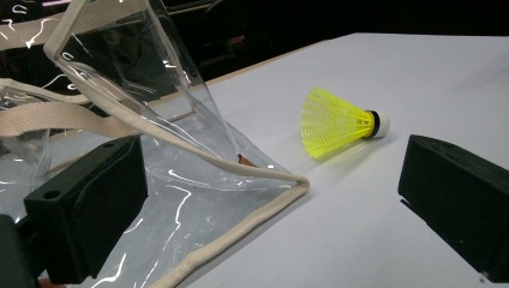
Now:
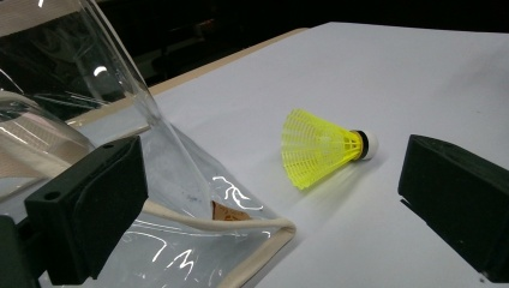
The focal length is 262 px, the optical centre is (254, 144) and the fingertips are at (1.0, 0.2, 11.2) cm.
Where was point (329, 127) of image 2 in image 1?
[344, 106]
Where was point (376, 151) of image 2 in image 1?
[387, 132]
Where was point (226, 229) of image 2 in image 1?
[249, 173]
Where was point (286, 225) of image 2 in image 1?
[300, 179]
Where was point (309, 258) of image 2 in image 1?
[320, 207]
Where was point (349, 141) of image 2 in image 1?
[362, 117]
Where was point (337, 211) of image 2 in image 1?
[348, 176]
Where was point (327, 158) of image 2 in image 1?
[340, 133]
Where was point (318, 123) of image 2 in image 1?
[334, 102]
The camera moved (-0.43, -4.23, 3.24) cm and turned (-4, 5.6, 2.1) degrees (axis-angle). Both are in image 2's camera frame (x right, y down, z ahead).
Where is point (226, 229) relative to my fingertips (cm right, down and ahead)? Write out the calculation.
Same point in image 1: (249, 173)
Lens distortion: small
Corrected for the turn = (249, 173) rotated by (4, -5.6, -2.1) degrees = (224, 155)
Shift in y = 155 - 229 = -74 px
Pixels from centre = 155 - 144 = 11 px
Depth = (focal length * move down - pixels from centre * move ahead) / shift = (262 * (-4.23) - 11 * 3.24) / (-74) = (-1108.26 - 35.64) / (-74) = -1143.9 / (-74) = 15.5 cm
Right of the camera = (x - centre x) * depth / focal length = (226 - 254) * 15.5 / 262 = -1.7 cm
Down from the camera = (y - centre y) * depth / focal length = (229 - 144) * 15.5 / 262 = 5.0 cm
Offset = (right, down, depth) - fingertips = (-1.7, 5.0, 15.5) - (1.0, 0.2, 11.2) = (-2.7, 4.8, 4.3) cm
Is that point where the fingertips would close? no
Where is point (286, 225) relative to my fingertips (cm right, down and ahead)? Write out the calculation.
Same point in image 1: (300, 179)
Lens distortion: small
Corrected for the turn = (300, 179) rotated by (4, -5.6, -2.1) degrees = (275, 159)
Shift in y = 159 - 225 = -66 px
Pixels from centre = 159 - 144 = 15 px
Depth = (focal length * move down - pixels from centre * move ahead) / shift = (262 * (-4.23) - 15 * 3.24) / (-66) = (-1108.26 - 48.6) / (-66) = -1156.86 / (-66) = 17.5 cm
Right of the camera = (x - centre x) * depth / focal length = (286 - 254) * 17.5 / 262 = 2.1 cm
Down from the camera = (y - centre y) * depth / focal length = (225 - 144) * 17.5 / 262 = 5.4 cm
Offset = (right, down, depth) - fingertips = (2.1, 5.4, 17.5) - (1.0, 0.2, 11.2) = (1.1, 5.2, 6.3) cm
Is that point where the fingertips would close? no
